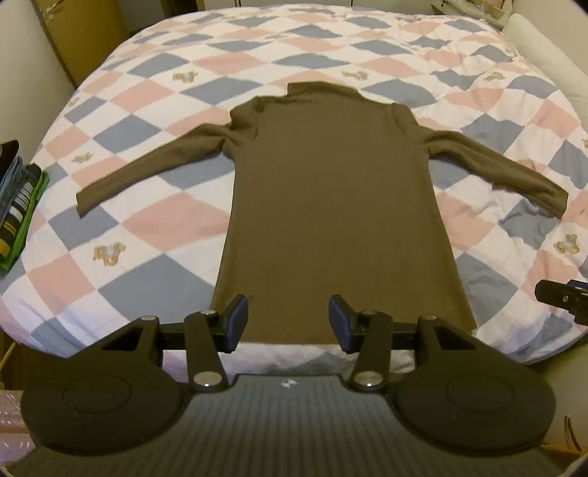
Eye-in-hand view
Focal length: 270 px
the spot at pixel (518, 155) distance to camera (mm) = 485
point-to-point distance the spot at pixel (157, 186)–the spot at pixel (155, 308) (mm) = 248
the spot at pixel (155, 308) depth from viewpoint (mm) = 369
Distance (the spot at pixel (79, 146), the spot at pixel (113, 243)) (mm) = 423
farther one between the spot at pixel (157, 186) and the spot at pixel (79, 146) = spot at pixel (79, 146)
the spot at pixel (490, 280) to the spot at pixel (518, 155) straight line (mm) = 380
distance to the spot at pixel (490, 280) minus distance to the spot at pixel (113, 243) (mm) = -58
